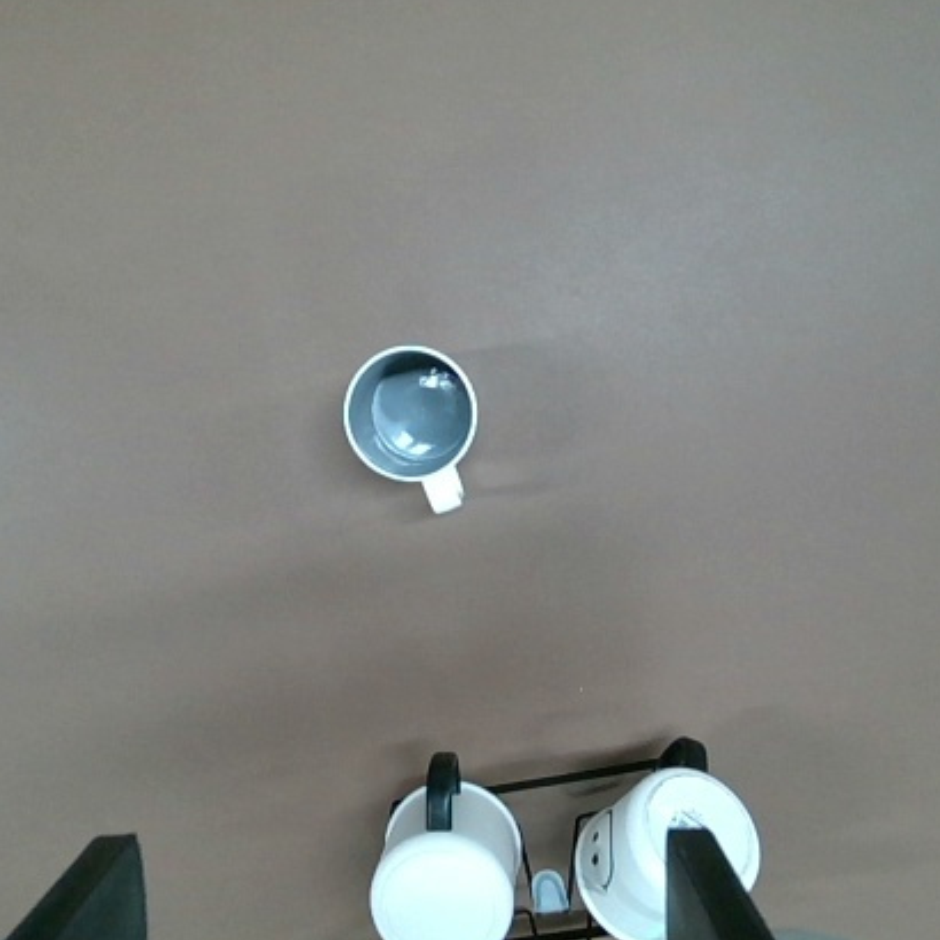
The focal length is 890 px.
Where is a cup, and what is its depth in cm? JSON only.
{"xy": [450, 854], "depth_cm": 52.8}
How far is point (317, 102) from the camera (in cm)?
61.0
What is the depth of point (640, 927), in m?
0.545
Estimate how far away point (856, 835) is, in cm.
66.6
